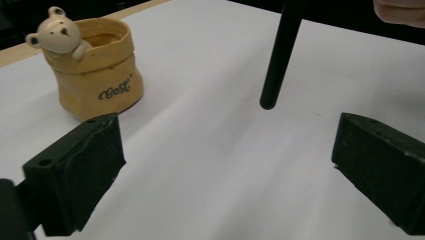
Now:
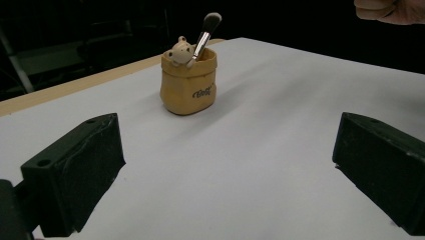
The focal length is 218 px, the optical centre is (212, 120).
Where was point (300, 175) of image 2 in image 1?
[244, 216]
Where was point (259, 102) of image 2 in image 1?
[204, 92]
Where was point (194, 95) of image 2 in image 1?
[102, 96]
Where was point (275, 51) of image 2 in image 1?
[235, 12]
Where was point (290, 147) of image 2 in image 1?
[236, 166]
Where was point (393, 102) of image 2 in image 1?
[369, 81]
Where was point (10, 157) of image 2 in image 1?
out of view
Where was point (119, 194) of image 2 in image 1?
out of view
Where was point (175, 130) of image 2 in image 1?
hidden
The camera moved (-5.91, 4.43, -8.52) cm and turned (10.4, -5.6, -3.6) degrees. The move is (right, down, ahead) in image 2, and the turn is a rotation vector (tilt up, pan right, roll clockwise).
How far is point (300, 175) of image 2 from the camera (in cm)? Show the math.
Match in image 1: (244, 216)
Lens distortion: small
Corrected for the turn = (244, 216) rotated by (-10.4, 5.6, 3.6) degrees = (263, 273)
Shift in y = 273 - 175 = 98 px
Pixels from centre = 273 - 120 = 153 px
Depth = (focal length * move down - pixels from centre * move ahead) / shift = (218 * 4.43 - 153 * (-8.52)) / 98 = (965.74 - (-1303.56)) / 98 = 2269.3 / 98 = 23.2 cm
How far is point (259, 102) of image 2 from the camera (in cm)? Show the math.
Match in image 1: (204, 92)
Lens distortion: small
Corrected for the turn = (204, 92) rotated by (-10.4, 5.6, 3.6) degrees = (226, 132)
Shift in x = 226 - 259 = -33 px
Pixels from centre = 226 - 212 = 14 px
Depth = (focal length * move right - pixels from centre * move ahead) / shift = (218 * (-5.91) - 14 * (-8.52)) / (-33) = (-1288.38 - (-119.28)) / (-33) = -1169.1 / (-33) = 35.4 cm
